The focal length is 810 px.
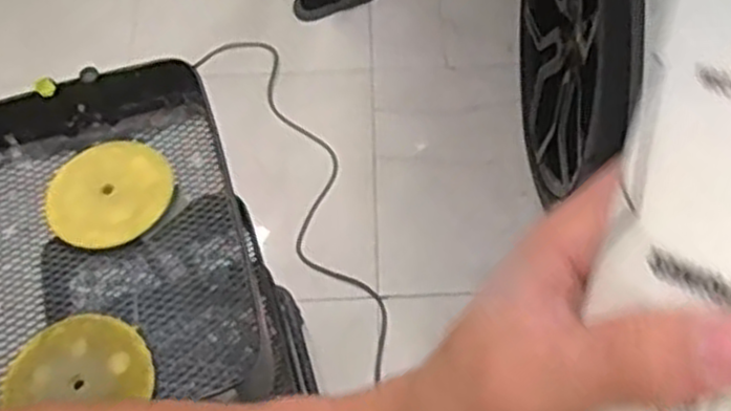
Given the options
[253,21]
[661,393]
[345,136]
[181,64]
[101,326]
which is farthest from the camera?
[253,21]

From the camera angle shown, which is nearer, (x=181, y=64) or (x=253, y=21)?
(x=181, y=64)

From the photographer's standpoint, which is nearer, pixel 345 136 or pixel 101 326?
pixel 101 326

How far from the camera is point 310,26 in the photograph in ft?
6.881

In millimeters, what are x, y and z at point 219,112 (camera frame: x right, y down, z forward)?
(-340, -217, 1882)

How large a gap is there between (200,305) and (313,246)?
0.826m

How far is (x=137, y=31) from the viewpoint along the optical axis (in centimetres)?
208.2

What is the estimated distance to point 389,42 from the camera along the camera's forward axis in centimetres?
202.1

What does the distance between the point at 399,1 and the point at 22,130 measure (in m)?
1.276

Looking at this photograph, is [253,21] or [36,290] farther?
[253,21]

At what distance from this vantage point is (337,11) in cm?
209.2

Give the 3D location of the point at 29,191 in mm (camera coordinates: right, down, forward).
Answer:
(-409, -18, 995)

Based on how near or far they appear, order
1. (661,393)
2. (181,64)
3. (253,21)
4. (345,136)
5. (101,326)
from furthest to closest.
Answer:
1. (253,21)
2. (345,136)
3. (181,64)
4. (101,326)
5. (661,393)

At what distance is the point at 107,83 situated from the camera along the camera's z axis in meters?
0.990

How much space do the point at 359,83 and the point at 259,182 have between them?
1.229ft

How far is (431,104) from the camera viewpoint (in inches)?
74.06

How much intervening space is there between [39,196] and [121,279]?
0.527 feet

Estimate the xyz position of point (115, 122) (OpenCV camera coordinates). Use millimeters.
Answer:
(-321, -108, 1041)

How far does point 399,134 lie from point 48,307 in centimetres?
107.1

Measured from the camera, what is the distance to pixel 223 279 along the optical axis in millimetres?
935

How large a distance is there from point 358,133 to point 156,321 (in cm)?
102.5

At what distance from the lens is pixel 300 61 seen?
6.634 ft

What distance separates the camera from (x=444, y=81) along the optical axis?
1897 millimetres
